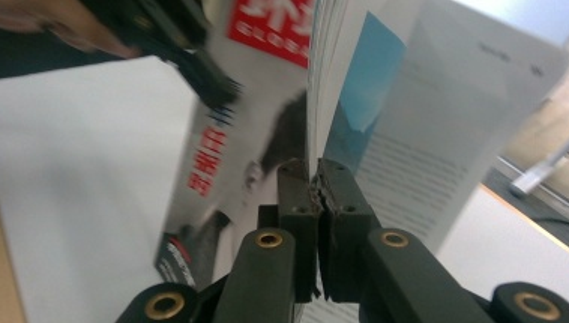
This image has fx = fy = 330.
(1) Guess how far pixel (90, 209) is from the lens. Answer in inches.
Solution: 13 inches.
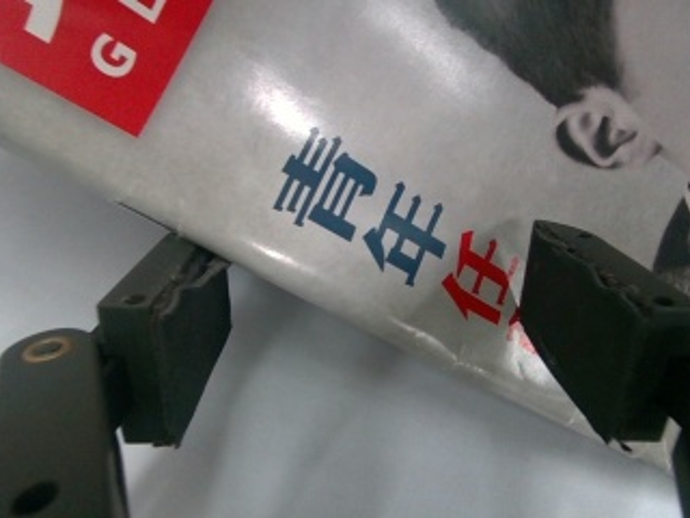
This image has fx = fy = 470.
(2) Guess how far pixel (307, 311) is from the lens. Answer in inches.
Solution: 5 inches.
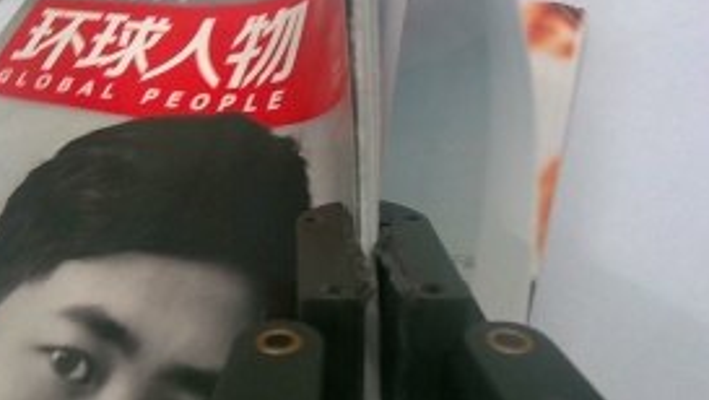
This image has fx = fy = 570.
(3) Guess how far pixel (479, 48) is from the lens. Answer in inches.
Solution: 6 inches.
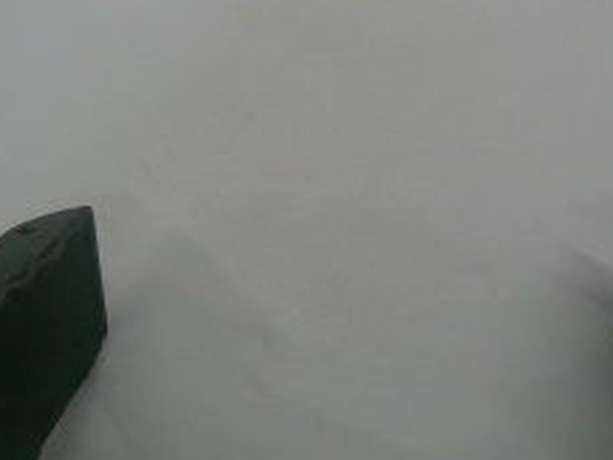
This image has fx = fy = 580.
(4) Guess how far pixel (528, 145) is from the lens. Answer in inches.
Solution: 4 inches.
